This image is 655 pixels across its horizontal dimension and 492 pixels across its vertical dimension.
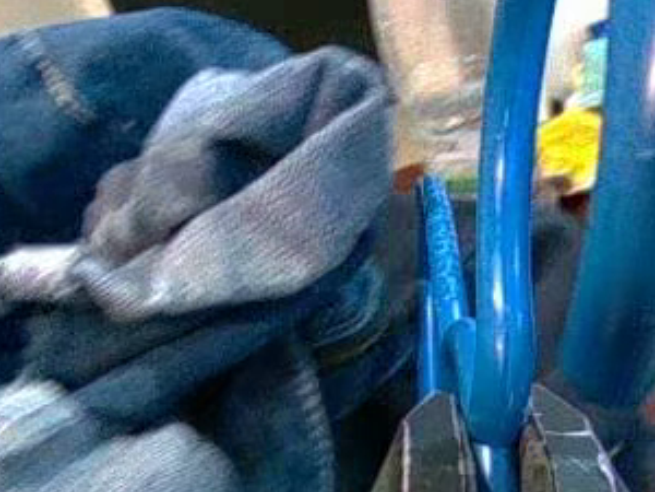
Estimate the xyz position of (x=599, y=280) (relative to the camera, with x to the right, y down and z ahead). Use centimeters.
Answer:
(2.1, 0.3, 6.7)

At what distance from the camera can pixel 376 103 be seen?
17.6 centimetres

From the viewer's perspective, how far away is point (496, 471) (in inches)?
3.51

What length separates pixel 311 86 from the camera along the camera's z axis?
0.603 ft

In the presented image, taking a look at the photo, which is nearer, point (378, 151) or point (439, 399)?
point (439, 399)

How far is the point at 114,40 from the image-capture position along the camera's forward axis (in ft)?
0.781

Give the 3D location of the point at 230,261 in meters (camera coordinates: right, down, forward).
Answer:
(-0.017, 0.003, 0.164)

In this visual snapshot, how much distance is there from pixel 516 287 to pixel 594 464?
2.3 centimetres

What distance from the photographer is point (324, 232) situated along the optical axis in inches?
6.68

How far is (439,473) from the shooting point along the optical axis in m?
0.083

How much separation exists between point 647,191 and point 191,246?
11.2 centimetres

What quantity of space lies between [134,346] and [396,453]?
0.282 feet

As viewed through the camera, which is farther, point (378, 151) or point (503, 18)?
point (378, 151)

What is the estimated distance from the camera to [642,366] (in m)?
0.068

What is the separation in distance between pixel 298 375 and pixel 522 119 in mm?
75

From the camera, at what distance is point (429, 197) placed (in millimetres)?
176
